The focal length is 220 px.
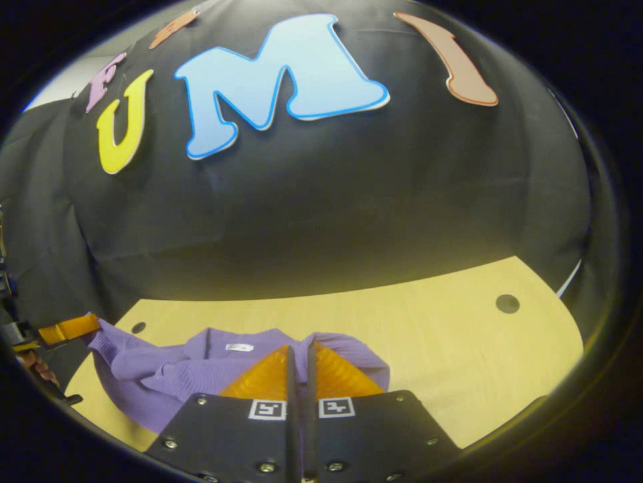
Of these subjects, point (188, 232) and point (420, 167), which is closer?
point (420, 167)

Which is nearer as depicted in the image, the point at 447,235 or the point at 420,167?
the point at 420,167

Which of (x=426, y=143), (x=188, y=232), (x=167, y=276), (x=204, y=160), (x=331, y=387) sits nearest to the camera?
(x=331, y=387)

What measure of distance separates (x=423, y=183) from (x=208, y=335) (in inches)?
19.43

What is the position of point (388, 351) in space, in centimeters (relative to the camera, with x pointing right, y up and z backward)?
(10.3, -18.0, -26.7)

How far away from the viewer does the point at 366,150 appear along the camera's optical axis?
0.977 ft

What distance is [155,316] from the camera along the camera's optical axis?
1.505 ft

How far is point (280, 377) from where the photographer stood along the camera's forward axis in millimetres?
89

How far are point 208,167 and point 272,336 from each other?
1.188 feet

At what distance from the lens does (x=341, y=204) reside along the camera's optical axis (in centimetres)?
34.6

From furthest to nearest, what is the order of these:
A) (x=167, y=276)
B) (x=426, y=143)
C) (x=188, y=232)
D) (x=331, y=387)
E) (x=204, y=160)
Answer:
(x=167, y=276) → (x=188, y=232) → (x=204, y=160) → (x=426, y=143) → (x=331, y=387)

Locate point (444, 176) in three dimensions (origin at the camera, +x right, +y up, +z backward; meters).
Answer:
(0.210, 0.125, -0.306)

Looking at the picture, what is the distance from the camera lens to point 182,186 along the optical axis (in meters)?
0.358

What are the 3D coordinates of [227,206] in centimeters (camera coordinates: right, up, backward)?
(-17.4, 7.4, -36.8)

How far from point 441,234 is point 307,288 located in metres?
0.296

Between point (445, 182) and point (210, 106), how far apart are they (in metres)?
0.435

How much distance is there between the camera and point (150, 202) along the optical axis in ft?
1.261

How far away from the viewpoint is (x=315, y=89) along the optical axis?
24.7 centimetres

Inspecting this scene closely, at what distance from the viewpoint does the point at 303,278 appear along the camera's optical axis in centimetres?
42.9

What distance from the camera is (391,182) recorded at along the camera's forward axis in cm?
32.0

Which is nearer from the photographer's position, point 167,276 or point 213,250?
point 213,250

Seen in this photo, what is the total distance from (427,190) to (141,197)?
2.035ft

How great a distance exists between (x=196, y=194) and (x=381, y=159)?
0.346 meters
